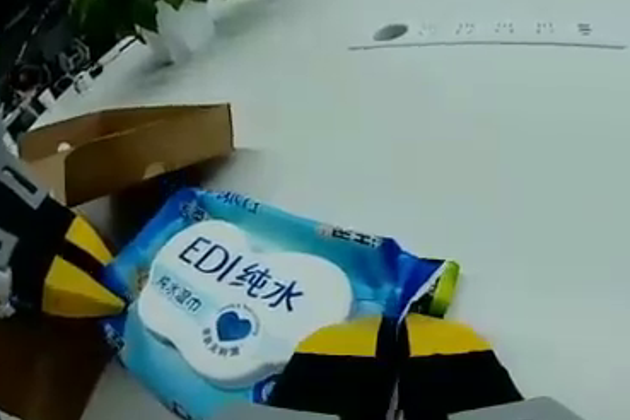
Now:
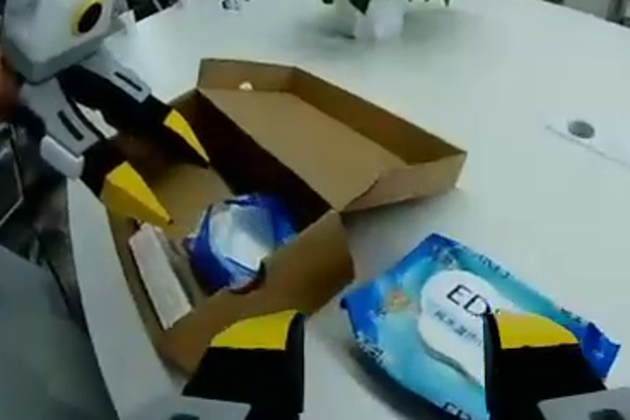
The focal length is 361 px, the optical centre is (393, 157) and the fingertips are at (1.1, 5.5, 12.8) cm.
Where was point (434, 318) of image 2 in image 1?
[156, 287]
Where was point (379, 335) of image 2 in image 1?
[125, 325]
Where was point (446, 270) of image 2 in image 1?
[190, 226]
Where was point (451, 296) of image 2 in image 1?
[184, 255]
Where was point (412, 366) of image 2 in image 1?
[143, 354]
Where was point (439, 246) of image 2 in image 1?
[186, 202]
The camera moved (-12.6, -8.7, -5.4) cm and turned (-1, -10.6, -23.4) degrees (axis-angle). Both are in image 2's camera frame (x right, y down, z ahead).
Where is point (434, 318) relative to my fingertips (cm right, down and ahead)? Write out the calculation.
Same point in image 1: (156, 287)
Lens distortion: too large to triangulate
Depth by eye ≈ 21.2 cm
Right of the camera ≈ 2.6 cm
Down from the camera ≈ 10.2 cm
From the fingertips = (right, down, depth) − fingertips = (2.6, 10.2, 21.2) − (1.1, 5.5, 12.8) = (1.5, 4.7, 8.4) cm
Between the fingers? no
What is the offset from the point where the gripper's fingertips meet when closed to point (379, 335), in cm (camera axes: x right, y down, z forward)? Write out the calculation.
Same point in image 1: (125, 325)
Lens distortion: too large to triangulate
Depth by eye ≈ 21.1 cm
Right of the camera ≈ -0.9 cm
Down from the camera ≈ 11.4 cm
From the fingertips = (right, down, depth) − fingertips = (-0.9, 11.4, 21.1) − (1.1, 5.5, 12.8) = (-2.0, 5.9, 8.3) cm
Between the fingers? no
